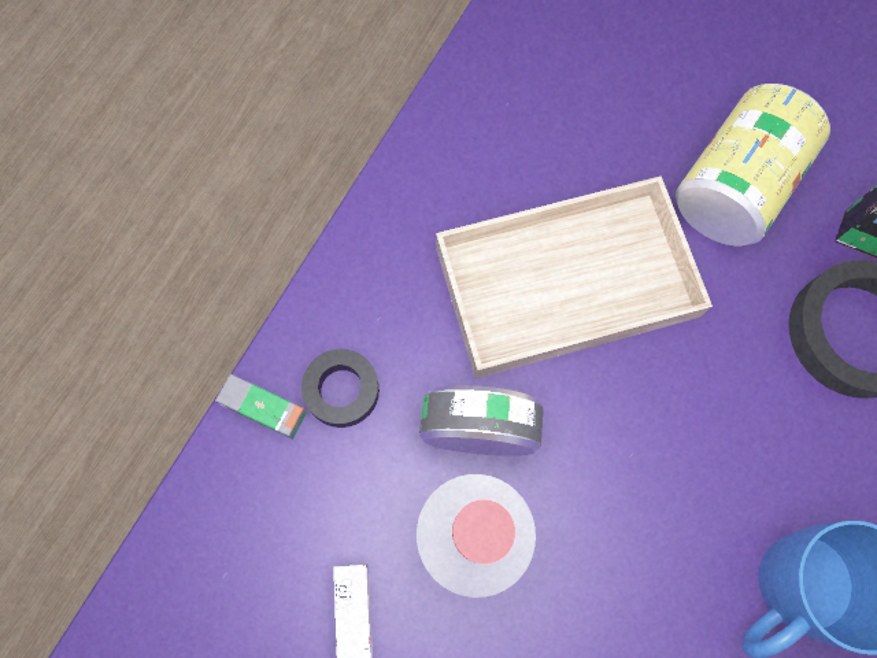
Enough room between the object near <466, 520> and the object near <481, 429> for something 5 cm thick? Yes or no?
No.
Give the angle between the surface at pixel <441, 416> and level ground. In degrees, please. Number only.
43
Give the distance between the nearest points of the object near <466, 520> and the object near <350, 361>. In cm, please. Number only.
8
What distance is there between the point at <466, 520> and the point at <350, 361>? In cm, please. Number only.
23
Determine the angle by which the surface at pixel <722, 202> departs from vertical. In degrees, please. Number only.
1
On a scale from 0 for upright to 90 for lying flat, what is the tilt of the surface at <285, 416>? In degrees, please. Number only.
90
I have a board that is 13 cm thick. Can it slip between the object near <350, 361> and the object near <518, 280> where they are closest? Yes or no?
No.
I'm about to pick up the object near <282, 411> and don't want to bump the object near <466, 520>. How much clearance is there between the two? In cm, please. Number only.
11
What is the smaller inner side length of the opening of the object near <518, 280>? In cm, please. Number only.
10
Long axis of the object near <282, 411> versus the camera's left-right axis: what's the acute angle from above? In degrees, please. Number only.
25
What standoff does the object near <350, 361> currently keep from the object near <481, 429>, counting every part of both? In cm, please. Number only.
4
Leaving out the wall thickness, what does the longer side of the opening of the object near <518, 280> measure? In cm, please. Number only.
18
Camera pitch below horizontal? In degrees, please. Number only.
74
